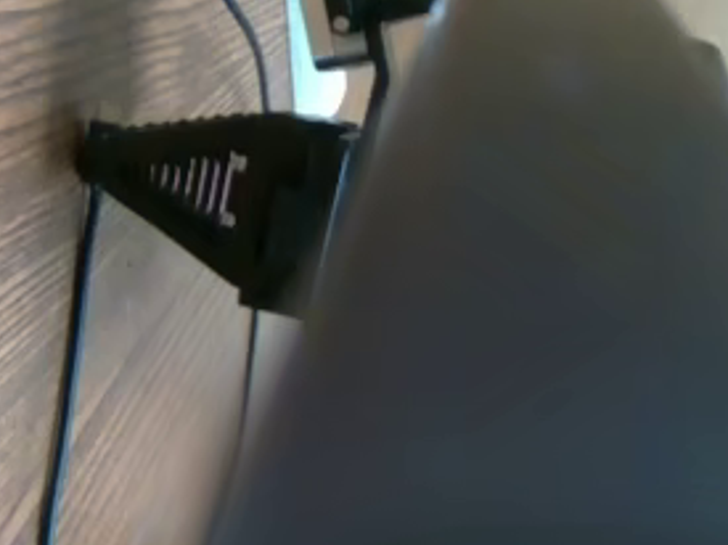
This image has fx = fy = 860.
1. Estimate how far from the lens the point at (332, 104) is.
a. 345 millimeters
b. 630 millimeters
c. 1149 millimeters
b. 630 millimeters
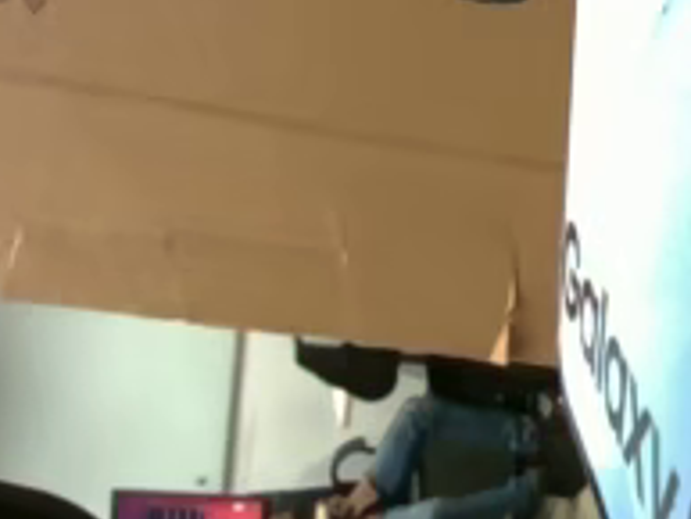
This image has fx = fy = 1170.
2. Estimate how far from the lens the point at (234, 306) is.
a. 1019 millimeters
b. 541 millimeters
a. 1019 millimeters
